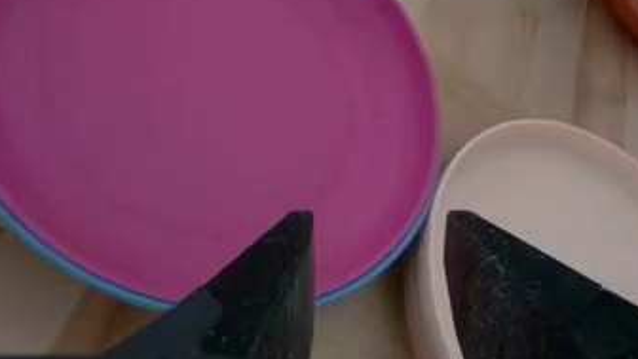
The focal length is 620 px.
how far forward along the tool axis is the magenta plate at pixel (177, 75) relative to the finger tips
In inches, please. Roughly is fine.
6in
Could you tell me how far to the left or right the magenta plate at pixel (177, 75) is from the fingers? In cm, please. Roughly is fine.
Left by 8cm
